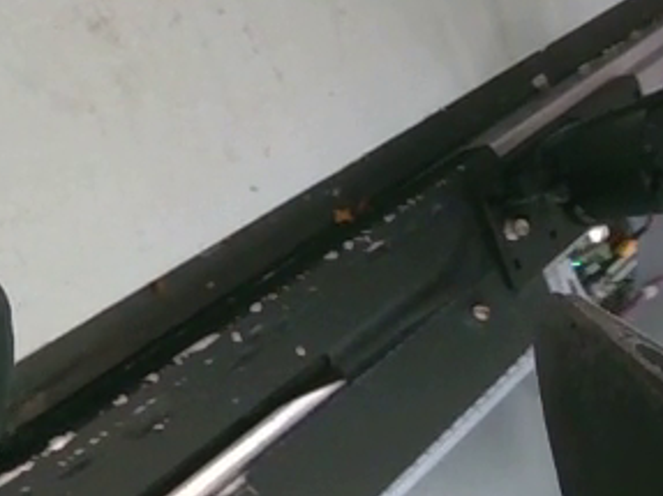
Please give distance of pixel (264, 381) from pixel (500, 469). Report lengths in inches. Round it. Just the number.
7

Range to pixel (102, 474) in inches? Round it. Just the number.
16

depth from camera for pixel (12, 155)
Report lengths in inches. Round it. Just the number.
15

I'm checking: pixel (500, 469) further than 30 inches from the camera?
nope

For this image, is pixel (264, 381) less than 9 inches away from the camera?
nope

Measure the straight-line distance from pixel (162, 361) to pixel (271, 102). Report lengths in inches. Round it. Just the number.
5

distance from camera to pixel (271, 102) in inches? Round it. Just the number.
19

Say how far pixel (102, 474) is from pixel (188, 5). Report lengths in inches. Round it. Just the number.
8

